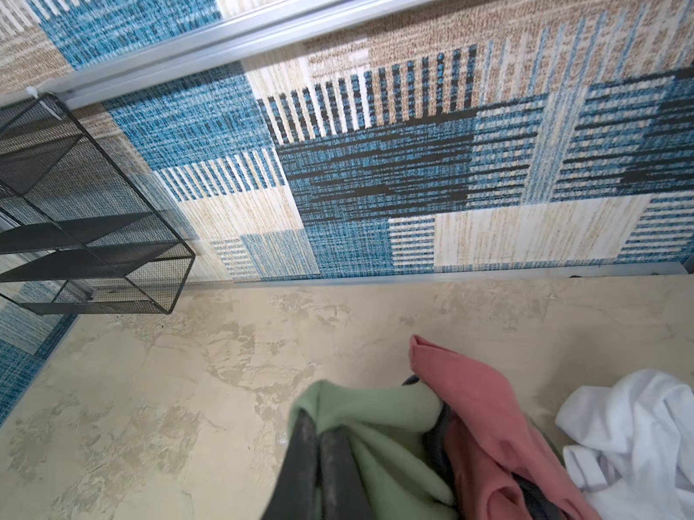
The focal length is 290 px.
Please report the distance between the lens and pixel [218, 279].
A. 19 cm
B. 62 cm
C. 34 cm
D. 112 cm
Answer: B. 62 cm
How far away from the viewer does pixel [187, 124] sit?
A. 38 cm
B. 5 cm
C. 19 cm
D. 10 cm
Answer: A. 38 cm
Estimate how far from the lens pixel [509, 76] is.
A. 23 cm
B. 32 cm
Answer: B. 32 cm
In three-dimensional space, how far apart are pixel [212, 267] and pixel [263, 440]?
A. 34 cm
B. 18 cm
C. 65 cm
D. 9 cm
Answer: A. 34 cm
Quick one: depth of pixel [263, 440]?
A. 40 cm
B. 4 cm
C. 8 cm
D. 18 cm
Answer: A. 40 cm
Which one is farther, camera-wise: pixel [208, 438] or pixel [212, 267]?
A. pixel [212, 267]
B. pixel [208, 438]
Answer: A. pixel [212, 267]
